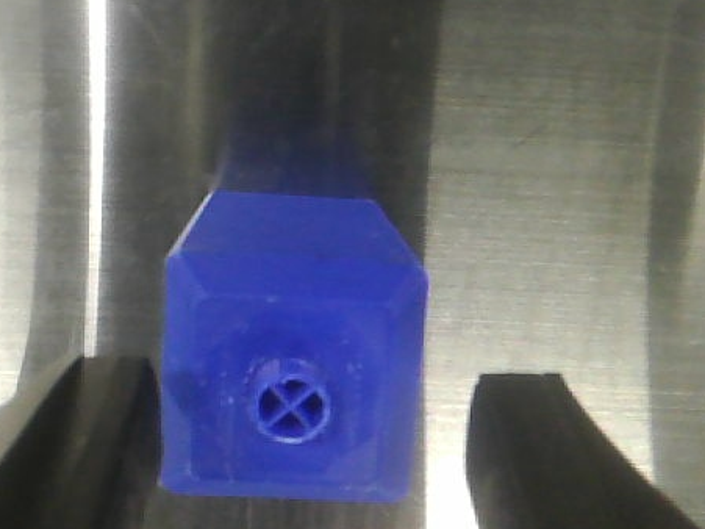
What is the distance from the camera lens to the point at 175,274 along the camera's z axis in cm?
12.9

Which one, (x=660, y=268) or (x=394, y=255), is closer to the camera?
(x=394, y=255)

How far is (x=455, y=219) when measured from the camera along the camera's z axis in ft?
0.650

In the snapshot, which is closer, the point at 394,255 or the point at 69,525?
the point at 69,525

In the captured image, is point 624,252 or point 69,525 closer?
point 69,525

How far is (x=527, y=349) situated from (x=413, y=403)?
3.08 inches

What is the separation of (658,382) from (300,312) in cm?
12.7

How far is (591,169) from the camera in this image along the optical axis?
0.651 ft

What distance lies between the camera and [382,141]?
19.4 centimetres

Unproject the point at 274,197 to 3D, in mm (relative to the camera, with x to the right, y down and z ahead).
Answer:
(-19, -17, 190)

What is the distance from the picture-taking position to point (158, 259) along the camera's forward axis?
19.7 cm

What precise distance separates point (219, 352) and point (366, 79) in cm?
9.1

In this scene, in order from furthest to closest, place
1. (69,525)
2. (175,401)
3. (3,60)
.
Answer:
1. (3,60)
2. (175,401)
3. (69,525)

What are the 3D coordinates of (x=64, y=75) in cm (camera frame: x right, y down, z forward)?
(-7.1, -4.6, 18.5)

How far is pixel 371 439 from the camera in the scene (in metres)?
0.134

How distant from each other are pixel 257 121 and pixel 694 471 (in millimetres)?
153

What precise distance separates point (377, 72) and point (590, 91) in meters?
0.052

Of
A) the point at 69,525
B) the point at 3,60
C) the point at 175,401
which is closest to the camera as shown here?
the point at 69,525

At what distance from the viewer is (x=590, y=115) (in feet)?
0.639

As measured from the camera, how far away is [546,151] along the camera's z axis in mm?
196

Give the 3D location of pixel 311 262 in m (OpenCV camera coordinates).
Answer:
(-0.007, 0.000, 0.133)

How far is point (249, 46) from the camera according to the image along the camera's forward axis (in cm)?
18.7

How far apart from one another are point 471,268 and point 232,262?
8.7 centimetres
